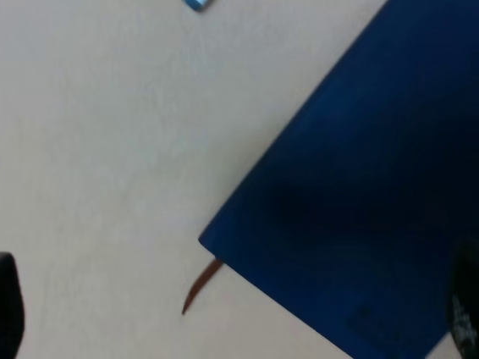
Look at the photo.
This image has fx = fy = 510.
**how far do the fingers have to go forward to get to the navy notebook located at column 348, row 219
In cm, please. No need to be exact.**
16

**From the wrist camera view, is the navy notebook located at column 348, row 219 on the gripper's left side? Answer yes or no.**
no

